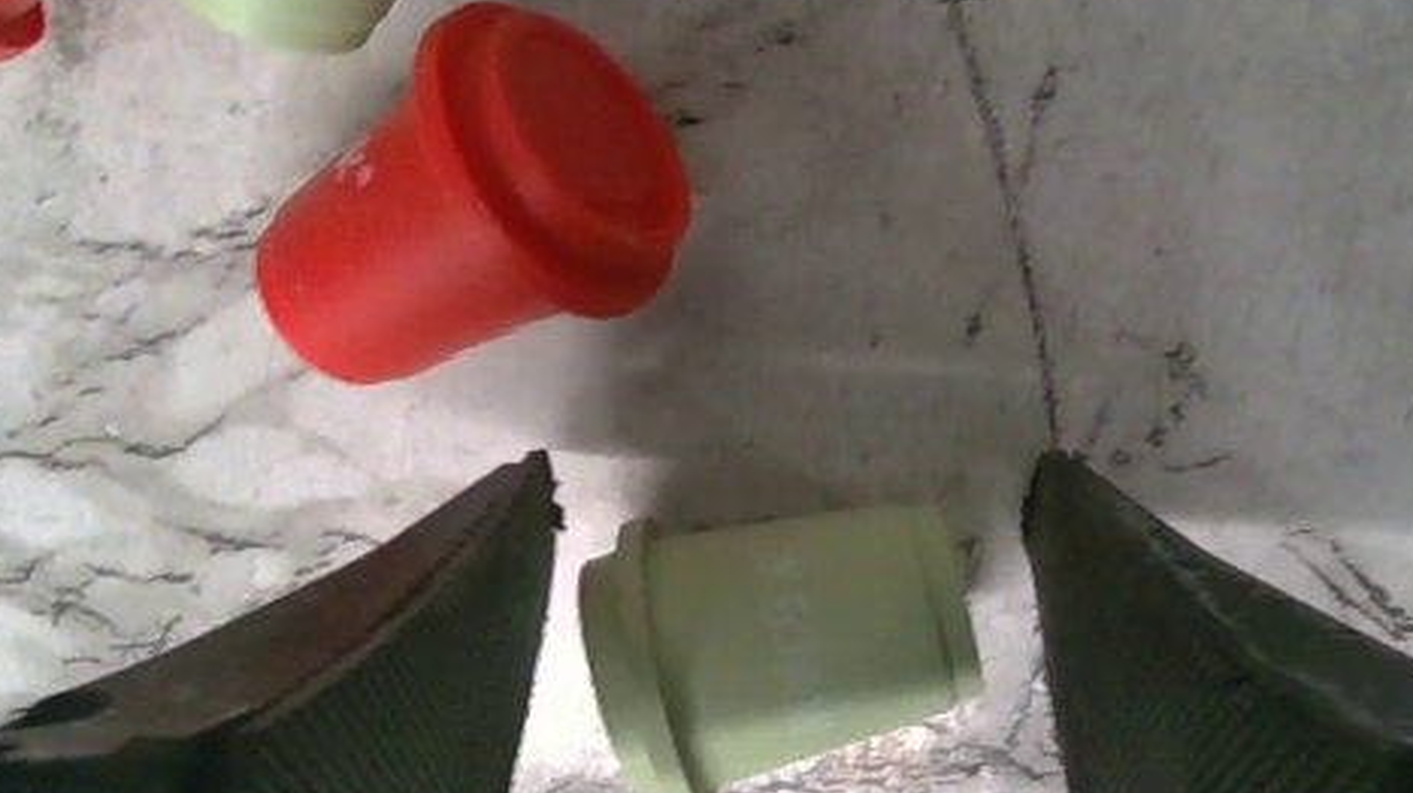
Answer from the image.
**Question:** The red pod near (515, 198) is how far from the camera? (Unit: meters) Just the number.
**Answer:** 0.116

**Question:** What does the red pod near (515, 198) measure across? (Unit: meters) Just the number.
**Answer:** 0.030

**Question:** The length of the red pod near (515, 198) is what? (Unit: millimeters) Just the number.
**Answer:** 47

